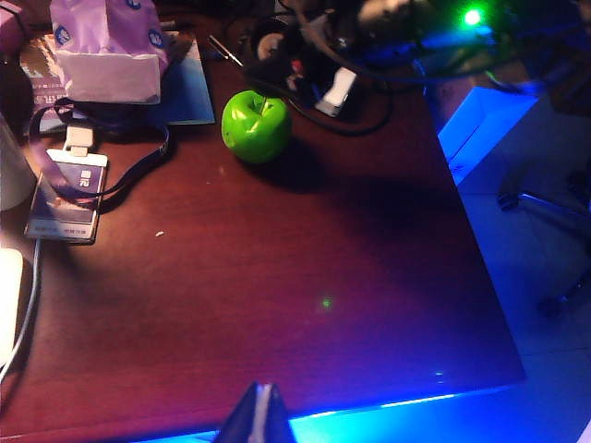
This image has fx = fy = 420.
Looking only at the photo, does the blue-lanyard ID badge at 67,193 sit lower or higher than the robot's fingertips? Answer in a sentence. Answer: The blue-lanyard ID badge at 67,193 is higher in the photo.
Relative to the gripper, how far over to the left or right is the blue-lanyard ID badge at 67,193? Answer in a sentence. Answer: Lining my fingers up with the blue-lanyard ID badge at 67,193 takes a sideways move of 23.3 cm left.
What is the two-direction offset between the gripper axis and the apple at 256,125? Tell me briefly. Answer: Shift 4.5 cm left and 4.7 cm down.
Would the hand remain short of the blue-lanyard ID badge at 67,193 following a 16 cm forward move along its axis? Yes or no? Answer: yes
